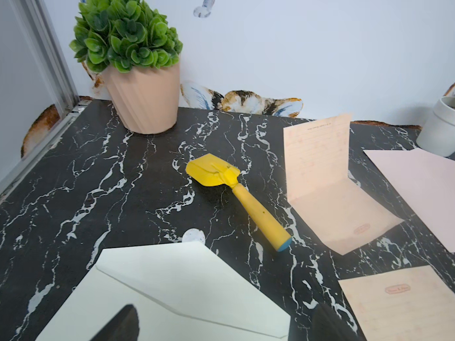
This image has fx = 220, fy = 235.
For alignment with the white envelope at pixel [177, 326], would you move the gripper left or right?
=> Left.
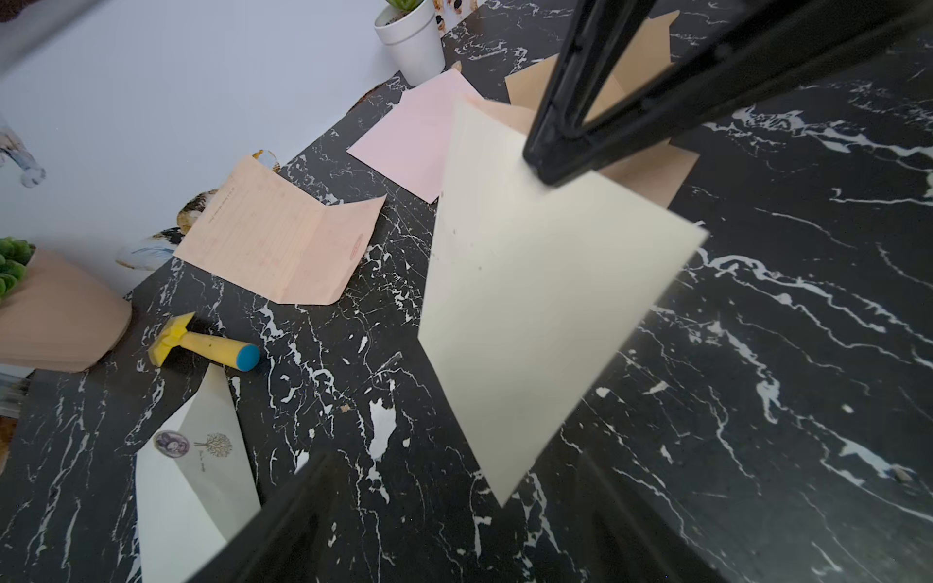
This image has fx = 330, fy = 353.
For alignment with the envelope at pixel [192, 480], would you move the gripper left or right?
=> Left.
